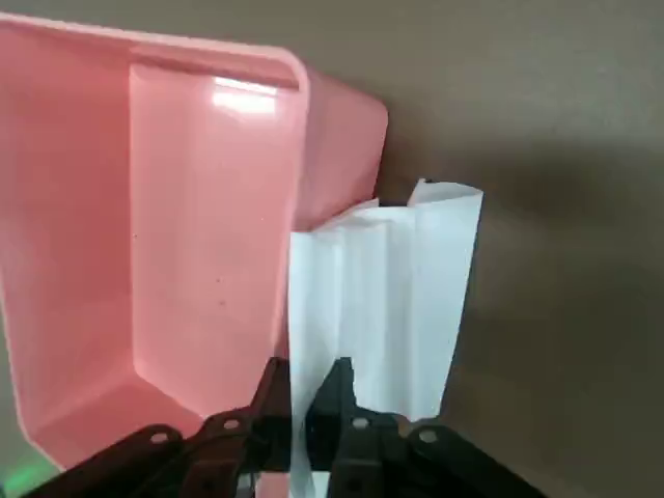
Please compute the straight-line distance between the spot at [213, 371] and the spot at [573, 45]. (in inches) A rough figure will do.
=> approximately 13 in
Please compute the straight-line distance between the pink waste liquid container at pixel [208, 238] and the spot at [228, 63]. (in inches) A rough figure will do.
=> approximately 6 in
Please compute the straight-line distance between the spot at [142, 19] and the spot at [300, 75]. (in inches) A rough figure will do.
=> approximately 9 in
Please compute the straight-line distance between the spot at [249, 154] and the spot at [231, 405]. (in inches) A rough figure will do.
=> approximately 8 in
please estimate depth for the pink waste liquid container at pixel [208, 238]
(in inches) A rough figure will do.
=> approximately 12 in
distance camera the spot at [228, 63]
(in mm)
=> approximately 201 mm
